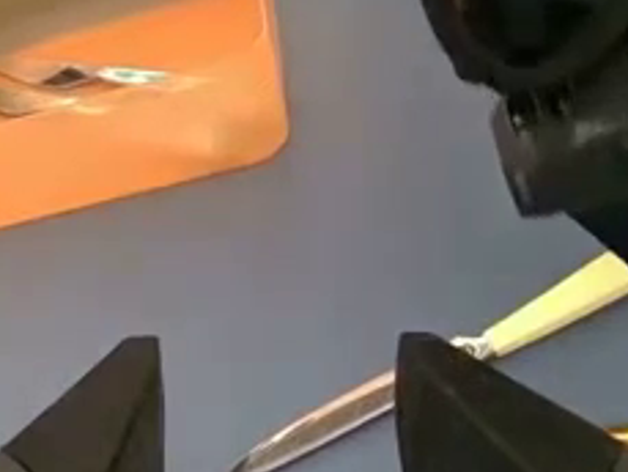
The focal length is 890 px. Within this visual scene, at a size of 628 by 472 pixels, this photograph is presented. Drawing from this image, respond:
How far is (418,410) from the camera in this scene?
0.095m

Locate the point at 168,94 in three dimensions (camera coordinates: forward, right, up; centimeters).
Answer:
(39.3, -6.6, 6.4)

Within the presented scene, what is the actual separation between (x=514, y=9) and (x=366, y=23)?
0.877 feet

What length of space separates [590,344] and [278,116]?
0.177 m

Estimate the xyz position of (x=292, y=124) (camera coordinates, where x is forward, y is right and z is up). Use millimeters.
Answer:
(448, -13, 56)

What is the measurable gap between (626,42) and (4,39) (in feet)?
1.430

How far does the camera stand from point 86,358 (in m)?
0.375

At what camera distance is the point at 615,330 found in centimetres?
32.9

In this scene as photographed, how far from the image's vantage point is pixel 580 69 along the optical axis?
225 mm

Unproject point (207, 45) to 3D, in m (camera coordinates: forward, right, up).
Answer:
(0.510, -0.063, 0.111)

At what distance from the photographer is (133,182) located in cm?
43.2

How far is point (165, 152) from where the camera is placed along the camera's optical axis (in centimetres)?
42.1

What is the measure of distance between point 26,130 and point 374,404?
20.4cm

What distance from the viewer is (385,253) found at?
37.7 cm

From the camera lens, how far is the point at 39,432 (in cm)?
7.5

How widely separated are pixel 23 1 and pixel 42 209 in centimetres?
18.1

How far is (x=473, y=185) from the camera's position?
392 millimetres
